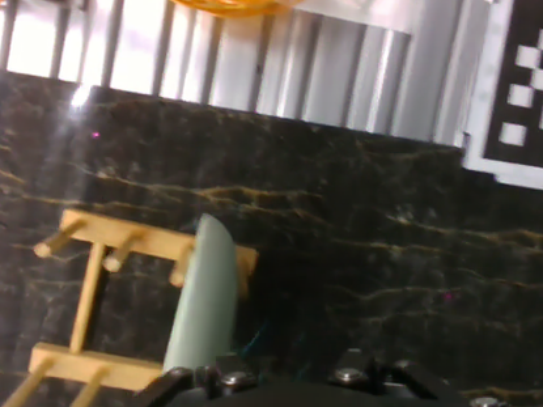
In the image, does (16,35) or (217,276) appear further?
(16,35)

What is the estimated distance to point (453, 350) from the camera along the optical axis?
1.739ft

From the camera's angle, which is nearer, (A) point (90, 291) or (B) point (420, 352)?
(A) point (90, 291)

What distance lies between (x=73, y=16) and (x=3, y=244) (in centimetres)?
19.2

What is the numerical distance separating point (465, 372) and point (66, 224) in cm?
36.8

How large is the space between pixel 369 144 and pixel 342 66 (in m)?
0.071

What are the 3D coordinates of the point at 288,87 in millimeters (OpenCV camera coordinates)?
(14, -98, 498)

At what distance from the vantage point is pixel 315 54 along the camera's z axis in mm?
497

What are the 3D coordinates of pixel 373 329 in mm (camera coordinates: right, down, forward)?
(91, 112, 523)

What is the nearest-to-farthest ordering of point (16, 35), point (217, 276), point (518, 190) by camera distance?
point (217, 276), point (16, 35), point (518, 190)

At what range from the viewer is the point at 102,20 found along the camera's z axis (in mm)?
483

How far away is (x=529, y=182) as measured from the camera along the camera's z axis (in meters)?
0.514

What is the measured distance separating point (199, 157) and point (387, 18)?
198mm

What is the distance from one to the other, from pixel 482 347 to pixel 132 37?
40.6 centimetres

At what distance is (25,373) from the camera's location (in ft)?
1.660

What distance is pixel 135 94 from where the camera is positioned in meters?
0.489

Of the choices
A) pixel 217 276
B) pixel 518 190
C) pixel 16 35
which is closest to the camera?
pixel 217 276

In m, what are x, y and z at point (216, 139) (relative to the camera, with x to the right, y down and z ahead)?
(-0.046, -0.054, 0.497)

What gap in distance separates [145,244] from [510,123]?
0.329 m

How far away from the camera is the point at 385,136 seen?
0.507 meters

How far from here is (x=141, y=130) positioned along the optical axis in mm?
492

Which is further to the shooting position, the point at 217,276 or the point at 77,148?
the point at 77,148

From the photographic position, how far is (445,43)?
0.502 m
